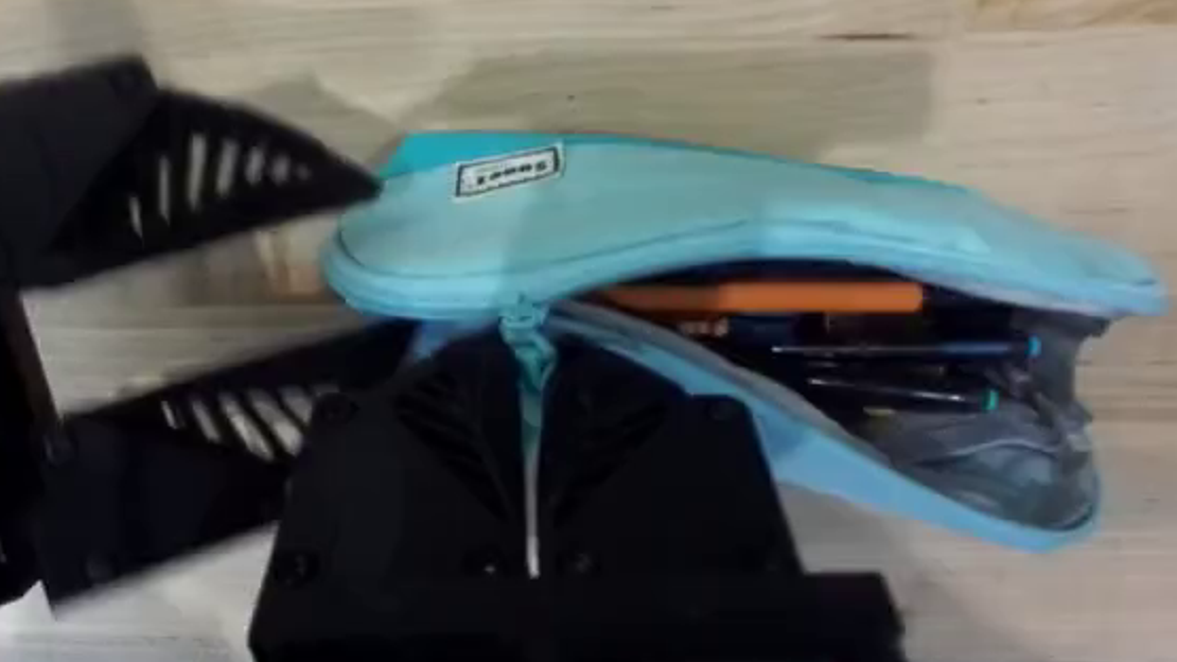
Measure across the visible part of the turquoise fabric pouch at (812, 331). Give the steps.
Actual span ≈ 22.0 cm
Opposite edges: (335, 235), (1071, 383)
Span in the image = √((1071 − 335)² + (383 − 235)²) = 751 px
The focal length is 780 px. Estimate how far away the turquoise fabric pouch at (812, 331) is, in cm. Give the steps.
Depth = focal length × actual span / span in the image = 780 × 22.0 / 751 = 22.8 cm
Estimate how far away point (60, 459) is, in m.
0.160
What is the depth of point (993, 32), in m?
0.260
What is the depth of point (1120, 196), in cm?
26.6
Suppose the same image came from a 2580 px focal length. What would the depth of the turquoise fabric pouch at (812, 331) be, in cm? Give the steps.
Depth = focal length × actual span / span in the image = 2580 × 22.0 / 751 = 75.6 cm
